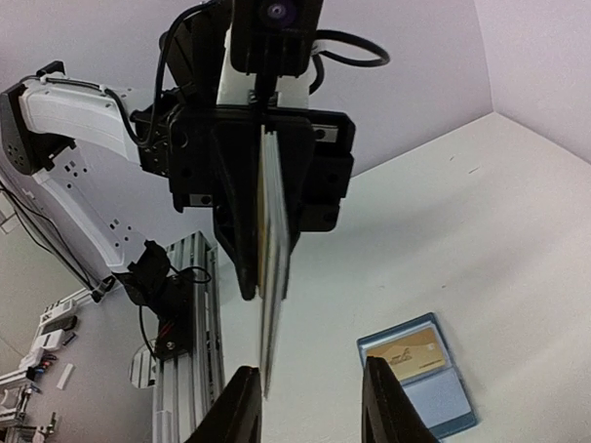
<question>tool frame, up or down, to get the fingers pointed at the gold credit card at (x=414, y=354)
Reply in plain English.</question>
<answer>Shift down.</answer>
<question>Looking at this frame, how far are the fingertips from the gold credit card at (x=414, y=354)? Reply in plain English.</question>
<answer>30.6 centimeters, roughly.</answer>
